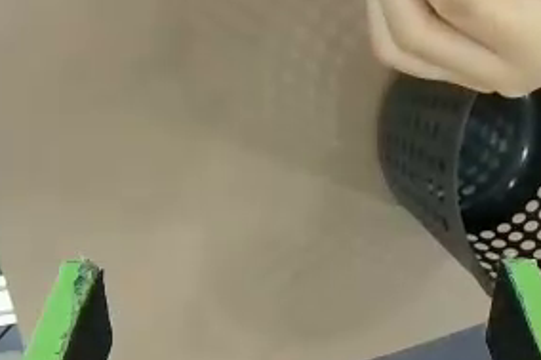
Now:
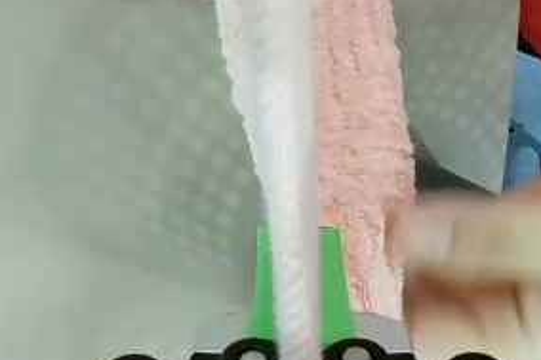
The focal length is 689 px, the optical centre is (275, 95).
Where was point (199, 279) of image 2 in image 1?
[313, 154]
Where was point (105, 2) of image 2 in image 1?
out of view
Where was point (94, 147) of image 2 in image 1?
[216, 33]
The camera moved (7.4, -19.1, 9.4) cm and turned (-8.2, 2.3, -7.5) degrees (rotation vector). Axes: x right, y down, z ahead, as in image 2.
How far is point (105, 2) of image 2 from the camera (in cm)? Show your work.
In image 1: out of view, so can't triangulate
Depth ≈ 48.3 cm
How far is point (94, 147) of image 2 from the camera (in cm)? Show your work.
In image 1: (216, 33)
Lens distortion: small
With the camera's turn undone = (216, 33) rotated by (8.2, -2.3, 7.5) degrees = (202, -78)
Parallax in y = -78 - 147 = -225 px
Pixels from centre = -78 - 95 = -173 px
Depth = (focal length × move down - pixels from centre × move ahead) / parallax = (689 × (-19.1) - (-173) × 9.4) / (-225) = (-13159.9 - (-1626.2)) / (-225) = -11533.7 / (-225) = 51.3 cm
